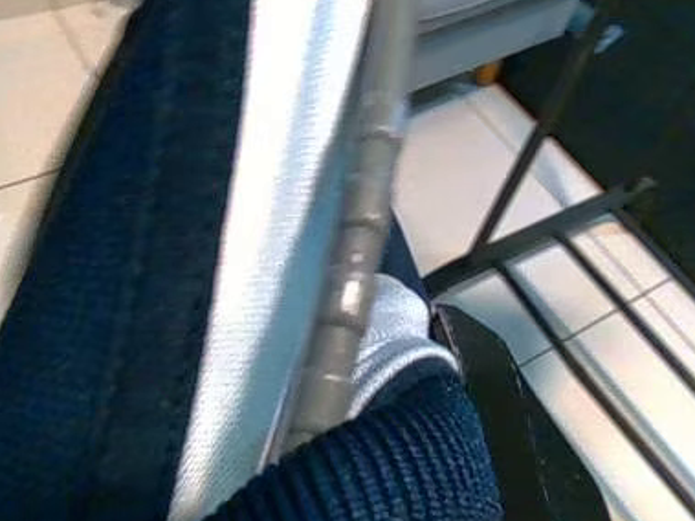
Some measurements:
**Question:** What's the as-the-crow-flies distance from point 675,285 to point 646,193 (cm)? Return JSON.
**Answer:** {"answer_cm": 14.5}

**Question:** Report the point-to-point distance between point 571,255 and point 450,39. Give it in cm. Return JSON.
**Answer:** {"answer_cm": 35.3}

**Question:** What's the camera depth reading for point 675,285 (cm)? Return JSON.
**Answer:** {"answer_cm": 98.8}

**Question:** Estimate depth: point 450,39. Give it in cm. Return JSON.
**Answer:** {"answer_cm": 82.3}

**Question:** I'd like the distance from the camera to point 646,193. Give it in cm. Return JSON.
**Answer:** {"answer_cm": 105.0}

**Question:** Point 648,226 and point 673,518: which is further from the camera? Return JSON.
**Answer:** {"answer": "point 648,226"}

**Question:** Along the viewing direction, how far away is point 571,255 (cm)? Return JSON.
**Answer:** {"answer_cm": 99.4}

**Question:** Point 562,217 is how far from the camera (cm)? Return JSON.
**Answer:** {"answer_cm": 100.3}

